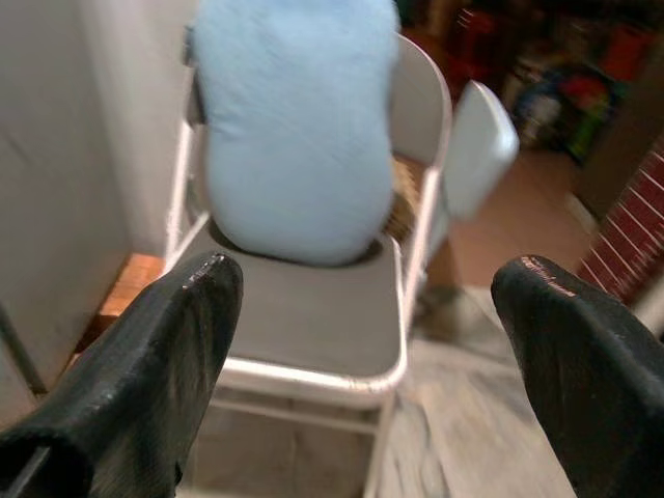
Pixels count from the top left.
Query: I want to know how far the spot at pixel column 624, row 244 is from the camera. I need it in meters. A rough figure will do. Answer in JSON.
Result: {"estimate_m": 1.02}
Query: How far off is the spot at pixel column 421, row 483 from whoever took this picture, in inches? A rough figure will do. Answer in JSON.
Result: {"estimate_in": 32}
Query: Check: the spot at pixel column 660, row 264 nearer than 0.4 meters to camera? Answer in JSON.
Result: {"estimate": false}
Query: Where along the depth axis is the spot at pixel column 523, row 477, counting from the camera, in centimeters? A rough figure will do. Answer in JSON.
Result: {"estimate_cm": 84}
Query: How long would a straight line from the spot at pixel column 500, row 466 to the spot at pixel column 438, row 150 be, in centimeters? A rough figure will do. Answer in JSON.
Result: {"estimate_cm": 66}
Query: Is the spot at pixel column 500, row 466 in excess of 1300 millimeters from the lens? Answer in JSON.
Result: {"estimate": false}
